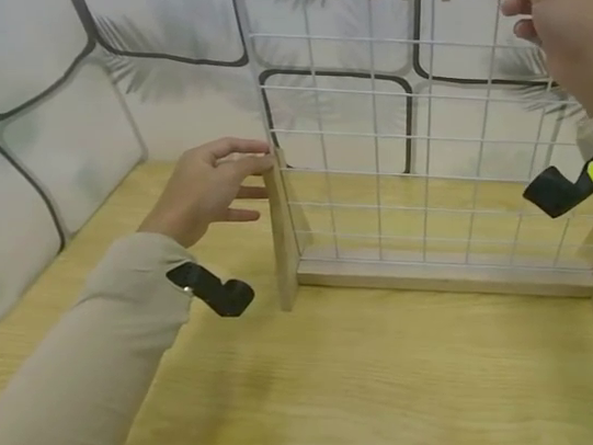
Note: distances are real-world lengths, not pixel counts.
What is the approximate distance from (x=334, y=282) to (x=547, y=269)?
24.3cm

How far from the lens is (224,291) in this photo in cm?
44.7

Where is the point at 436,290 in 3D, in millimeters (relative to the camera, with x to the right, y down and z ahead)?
(158, 88, 592)

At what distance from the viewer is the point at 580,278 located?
54.6 centimetres

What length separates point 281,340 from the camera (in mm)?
581

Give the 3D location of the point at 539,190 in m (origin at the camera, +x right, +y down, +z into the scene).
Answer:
(0.133, -0.019, 0.272)

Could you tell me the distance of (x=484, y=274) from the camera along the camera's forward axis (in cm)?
57.2

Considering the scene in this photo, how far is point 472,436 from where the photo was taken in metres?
0.46

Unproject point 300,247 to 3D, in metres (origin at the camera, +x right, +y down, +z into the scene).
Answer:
(0.006, 0.031, 0.626)

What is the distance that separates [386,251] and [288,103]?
0.26 m

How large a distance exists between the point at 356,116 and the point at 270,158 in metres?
0.22

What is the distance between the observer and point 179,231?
0.45 meters

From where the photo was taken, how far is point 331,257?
615 millimetres

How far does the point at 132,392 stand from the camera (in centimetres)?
37.5

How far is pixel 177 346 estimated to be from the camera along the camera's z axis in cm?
59.5
